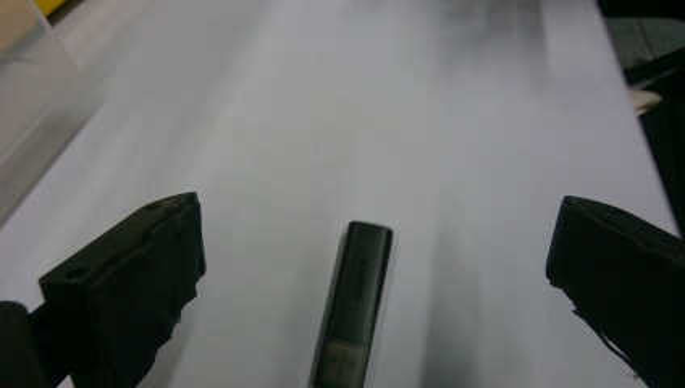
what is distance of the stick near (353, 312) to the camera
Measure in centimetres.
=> 12.2 centimetres or so.
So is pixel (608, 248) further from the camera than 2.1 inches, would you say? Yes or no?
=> Yes
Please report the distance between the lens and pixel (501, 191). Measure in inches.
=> Approximately 6.4 inches.
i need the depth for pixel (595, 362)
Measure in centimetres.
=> I'd say 12.2 centimetres.
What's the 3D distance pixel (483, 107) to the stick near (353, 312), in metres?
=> I'd say 0.136 metres.
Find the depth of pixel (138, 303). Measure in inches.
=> Close to 2.6 inches.
